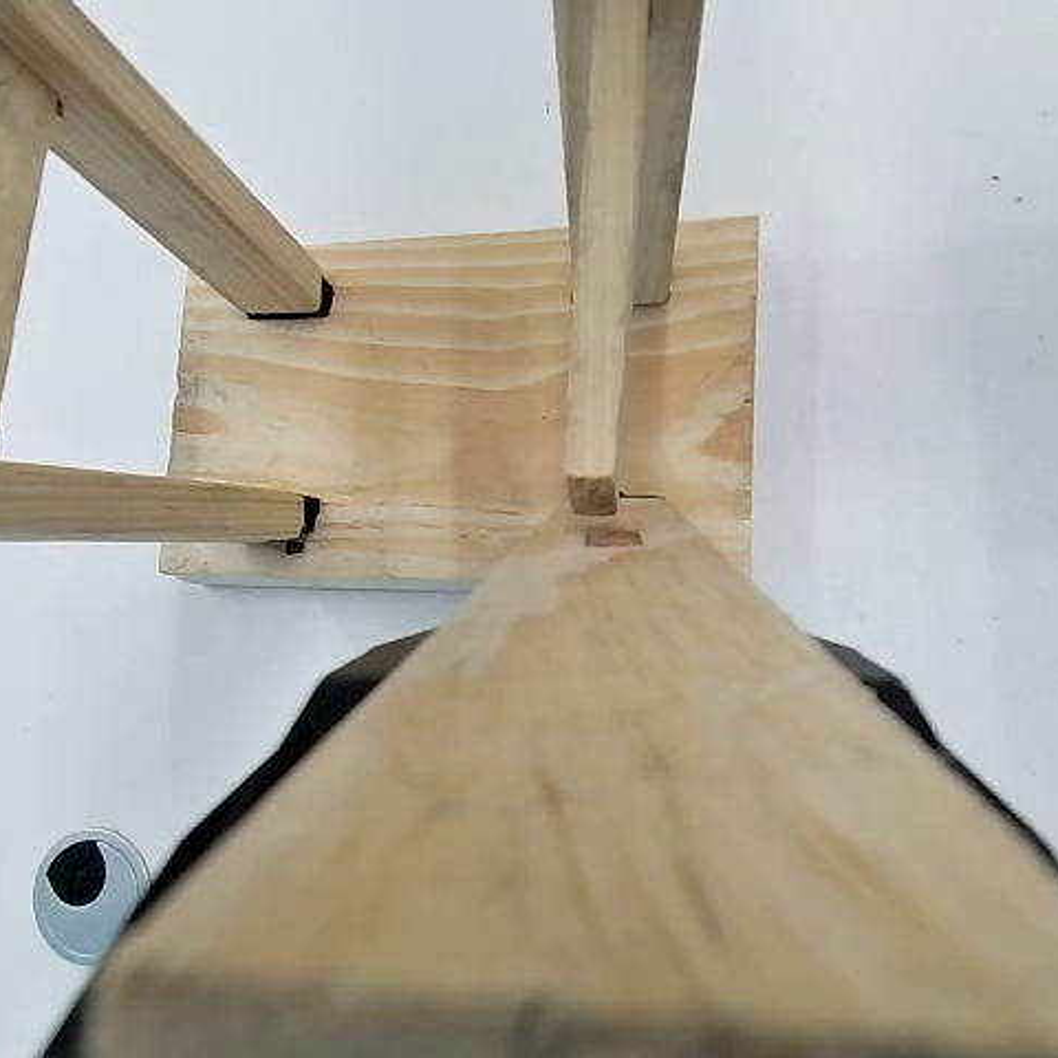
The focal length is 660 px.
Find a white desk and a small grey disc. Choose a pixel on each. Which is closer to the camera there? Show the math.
White desk: pixel (1017, 331), depth ≈ 23.2 cm
Small grey disc: pixel (89, 895), depth ≈ 25.6 cm
Comparison: 23.2 < 25.6
Answer: white desk
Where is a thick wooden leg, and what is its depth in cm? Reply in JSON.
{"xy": [624, 880], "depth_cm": 4.3}
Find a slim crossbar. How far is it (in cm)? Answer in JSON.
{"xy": [607, 243], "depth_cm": 9.5}
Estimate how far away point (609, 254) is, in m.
0.095
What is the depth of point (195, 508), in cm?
16.6
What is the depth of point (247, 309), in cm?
21.5
